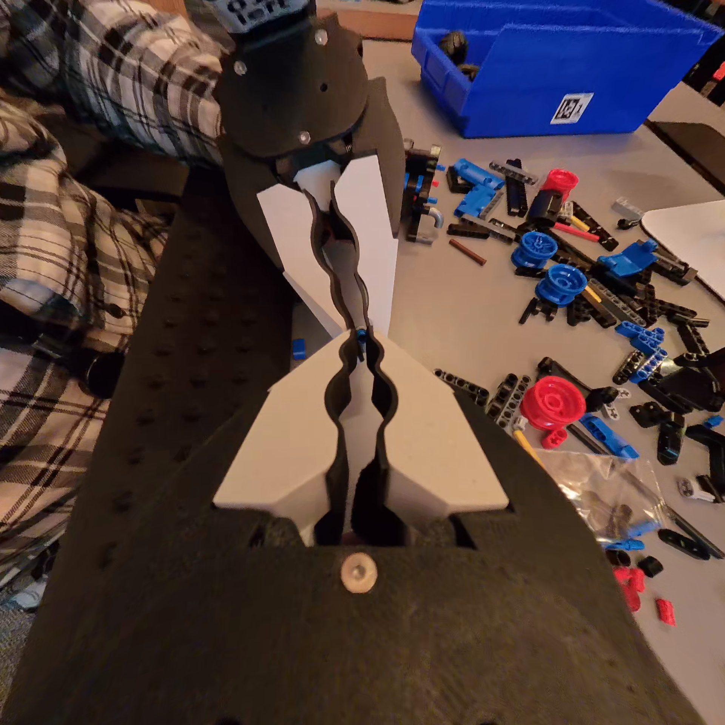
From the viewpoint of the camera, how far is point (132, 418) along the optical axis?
0.542 ft

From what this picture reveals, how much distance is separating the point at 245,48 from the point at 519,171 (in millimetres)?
299

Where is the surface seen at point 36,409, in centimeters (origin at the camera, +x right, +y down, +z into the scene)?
(-18.1, 2.6, 16.8)

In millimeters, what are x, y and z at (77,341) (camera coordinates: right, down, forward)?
(-176, -13, 188)

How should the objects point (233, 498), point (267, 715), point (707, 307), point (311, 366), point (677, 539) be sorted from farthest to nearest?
1. point (707, 307)
2. point (677, 539)
3. point (311, 366)
4. point (233, 498)
5. point (267, 715)

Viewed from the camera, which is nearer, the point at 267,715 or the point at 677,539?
the point at 267,715

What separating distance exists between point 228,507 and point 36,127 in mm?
270

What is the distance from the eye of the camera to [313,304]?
0.543ft

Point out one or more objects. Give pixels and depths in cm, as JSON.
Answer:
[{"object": "blue bin", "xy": [549, 70], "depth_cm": 33.6}]

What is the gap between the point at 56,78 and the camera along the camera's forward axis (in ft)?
0.752

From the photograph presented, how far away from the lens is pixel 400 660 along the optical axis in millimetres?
41

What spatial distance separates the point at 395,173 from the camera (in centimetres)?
15.3

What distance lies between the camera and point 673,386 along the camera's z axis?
0.716 feet

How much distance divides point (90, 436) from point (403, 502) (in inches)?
8.94

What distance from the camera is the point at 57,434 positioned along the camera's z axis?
0.181 meters

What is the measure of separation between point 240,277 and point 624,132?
0.566 meters

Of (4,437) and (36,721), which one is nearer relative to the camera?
(36,721)

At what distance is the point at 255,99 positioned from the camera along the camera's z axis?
0.480 ft
